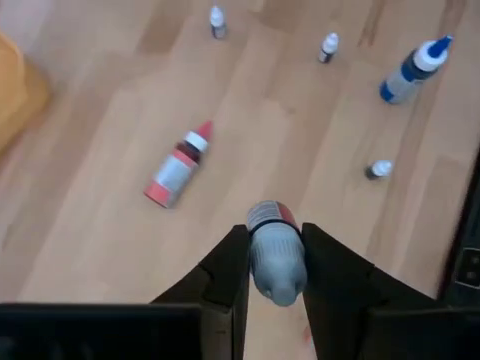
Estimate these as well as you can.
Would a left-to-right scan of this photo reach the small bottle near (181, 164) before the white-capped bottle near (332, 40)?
yes
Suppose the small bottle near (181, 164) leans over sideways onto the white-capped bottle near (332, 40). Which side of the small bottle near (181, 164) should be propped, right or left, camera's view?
right
